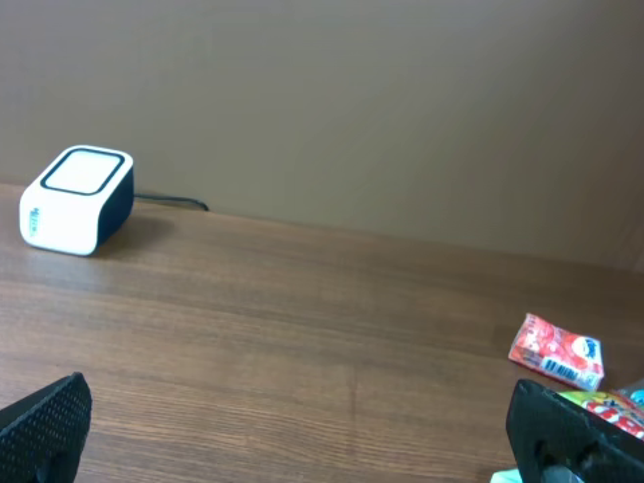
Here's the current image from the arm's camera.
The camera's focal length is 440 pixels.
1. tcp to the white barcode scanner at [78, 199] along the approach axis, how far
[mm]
about 364 millimetres
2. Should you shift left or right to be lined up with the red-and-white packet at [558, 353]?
right
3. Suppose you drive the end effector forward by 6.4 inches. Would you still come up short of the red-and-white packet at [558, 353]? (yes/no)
yes
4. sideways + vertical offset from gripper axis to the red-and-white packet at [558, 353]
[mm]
right 237 millimetres / down 189 millimetres
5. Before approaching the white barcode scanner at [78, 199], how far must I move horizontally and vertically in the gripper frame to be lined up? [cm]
left 23.8 centimetres / down 8.1 centimetres
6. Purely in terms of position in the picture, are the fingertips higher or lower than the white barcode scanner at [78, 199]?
lower
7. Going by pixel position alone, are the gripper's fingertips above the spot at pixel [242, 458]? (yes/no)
yes
